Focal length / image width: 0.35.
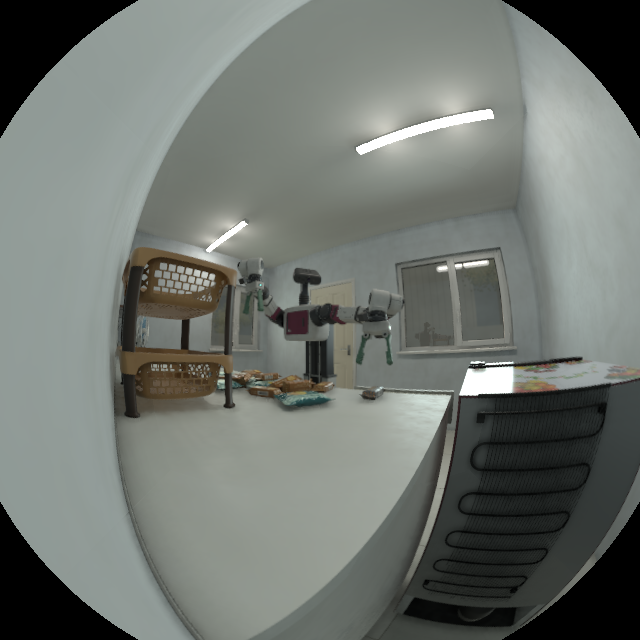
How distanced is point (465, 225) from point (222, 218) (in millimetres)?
3105

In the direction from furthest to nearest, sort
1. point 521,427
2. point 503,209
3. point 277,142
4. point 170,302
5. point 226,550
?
1. point 503,209
2. point 277,142
3. point 170,302
4. point 521,427
5. point 226,550

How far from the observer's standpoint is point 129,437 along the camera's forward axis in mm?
215

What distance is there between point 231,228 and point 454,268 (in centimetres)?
297.9

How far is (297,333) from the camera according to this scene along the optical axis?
126.5 centimetres

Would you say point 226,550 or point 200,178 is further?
point 200,178

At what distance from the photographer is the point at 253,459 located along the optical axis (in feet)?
0.794

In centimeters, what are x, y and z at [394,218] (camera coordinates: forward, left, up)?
(252.6, -95.3, 129.9)

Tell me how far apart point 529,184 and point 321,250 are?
3.152 meters

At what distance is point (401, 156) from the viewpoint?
147.7 cm

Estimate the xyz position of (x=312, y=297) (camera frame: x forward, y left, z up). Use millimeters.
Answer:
(3649, 124, 372)

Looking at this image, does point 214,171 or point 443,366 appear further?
point 443,366

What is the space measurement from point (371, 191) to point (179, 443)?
2.478m

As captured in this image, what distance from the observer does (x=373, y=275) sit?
2.990m

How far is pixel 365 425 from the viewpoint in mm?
383

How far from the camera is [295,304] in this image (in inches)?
152.65

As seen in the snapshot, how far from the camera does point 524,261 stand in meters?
1.721

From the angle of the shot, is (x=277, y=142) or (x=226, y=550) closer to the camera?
(x=226, y=550)

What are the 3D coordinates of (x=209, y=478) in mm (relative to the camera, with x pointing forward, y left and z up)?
(180, 122, -175)

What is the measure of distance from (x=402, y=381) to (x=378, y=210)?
212.7cm

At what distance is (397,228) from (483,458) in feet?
9.892

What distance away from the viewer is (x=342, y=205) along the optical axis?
232.4 cm

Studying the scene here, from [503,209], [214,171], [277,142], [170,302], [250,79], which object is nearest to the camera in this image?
[170,302]
